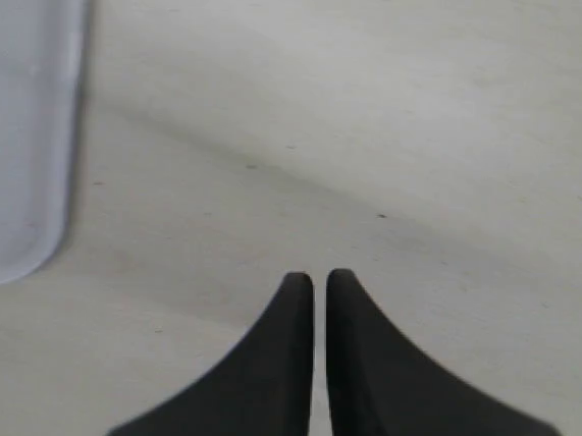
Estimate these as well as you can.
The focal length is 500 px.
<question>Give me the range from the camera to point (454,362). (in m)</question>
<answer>The depth is 0.274 m.</answer>
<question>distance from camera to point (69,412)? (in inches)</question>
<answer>It's 9.9 in away.</answer>
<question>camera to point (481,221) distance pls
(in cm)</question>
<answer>25.2 cm from the camera.</answer>
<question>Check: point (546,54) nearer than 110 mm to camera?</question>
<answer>No</answer>
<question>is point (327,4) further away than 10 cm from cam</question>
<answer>Yes</answer>
